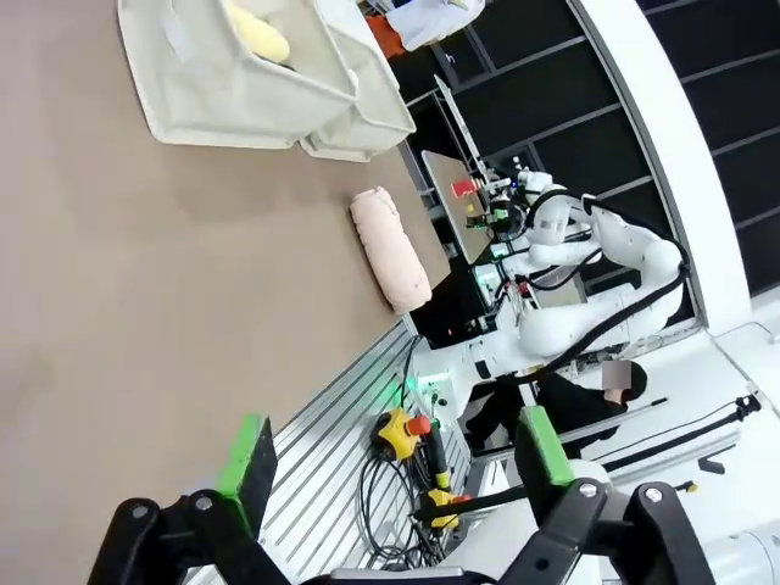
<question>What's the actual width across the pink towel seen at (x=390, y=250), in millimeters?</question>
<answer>78 mm or so.</answer>
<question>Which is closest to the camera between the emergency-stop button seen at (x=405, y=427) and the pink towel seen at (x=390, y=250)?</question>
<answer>That would be the pink towel.</answer>
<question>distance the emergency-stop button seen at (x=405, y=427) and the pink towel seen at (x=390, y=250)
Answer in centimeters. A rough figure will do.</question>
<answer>Somewhere around 35 cm.</answer>
